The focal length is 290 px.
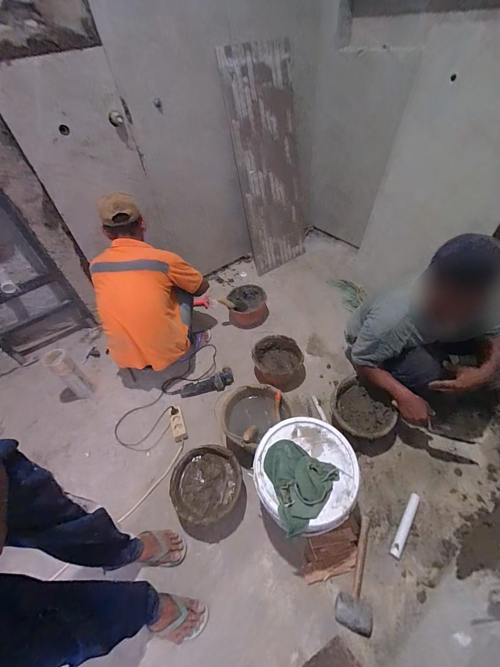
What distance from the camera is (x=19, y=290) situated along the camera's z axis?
5.242 ft

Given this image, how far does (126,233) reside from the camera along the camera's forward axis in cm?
135.2

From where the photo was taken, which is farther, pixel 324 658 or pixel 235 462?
pixel 235 462

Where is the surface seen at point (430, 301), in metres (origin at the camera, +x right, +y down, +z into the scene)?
(0.590, -0.105, 0.957)

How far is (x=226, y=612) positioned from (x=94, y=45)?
7.565 feet

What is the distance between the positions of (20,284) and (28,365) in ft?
1.60

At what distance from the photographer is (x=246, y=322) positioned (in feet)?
5.88

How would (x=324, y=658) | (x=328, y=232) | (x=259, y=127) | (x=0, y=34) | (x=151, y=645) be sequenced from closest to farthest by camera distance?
1. (x=324, y=658)
2. (x=151, y=645)
3. (x=0, y=34)
4. (x=259, y=127)
5. (x=328, y=232)

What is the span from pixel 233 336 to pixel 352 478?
109.5 cm

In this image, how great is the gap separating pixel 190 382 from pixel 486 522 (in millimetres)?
1318

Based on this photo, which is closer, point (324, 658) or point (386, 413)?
point (324, 658)

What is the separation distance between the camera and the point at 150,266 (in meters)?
1.28

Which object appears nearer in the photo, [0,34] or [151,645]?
[151,645]

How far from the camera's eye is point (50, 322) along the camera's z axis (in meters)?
1.84

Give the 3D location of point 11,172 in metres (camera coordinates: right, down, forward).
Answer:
(-1.092, -0.738, 1.340)

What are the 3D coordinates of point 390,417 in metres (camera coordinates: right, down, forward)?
(0.570, 0.339, 1.182)

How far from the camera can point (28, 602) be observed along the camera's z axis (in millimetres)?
536

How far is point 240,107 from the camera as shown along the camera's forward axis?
4.912ft

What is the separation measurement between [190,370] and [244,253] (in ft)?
3.52

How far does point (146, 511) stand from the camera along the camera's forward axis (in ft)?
3.87

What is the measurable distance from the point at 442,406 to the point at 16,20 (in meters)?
2.48

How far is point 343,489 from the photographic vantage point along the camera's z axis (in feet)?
2.75

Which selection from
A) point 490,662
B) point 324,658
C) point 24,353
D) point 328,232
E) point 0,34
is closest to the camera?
point 490,662
